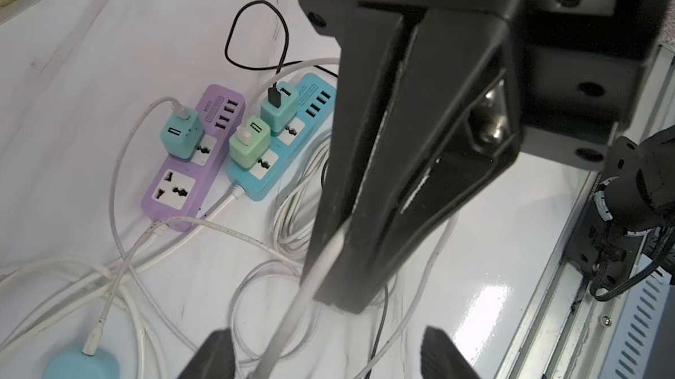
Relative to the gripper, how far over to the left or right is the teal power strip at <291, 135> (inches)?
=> left 1.7
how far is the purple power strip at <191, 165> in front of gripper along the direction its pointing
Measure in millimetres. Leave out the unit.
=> 294
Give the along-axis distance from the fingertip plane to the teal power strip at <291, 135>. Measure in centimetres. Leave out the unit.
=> 33.3
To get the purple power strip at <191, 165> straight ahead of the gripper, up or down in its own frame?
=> down
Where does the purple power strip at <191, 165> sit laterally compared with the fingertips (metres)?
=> left 0.150
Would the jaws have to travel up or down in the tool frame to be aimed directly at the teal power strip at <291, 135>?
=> down
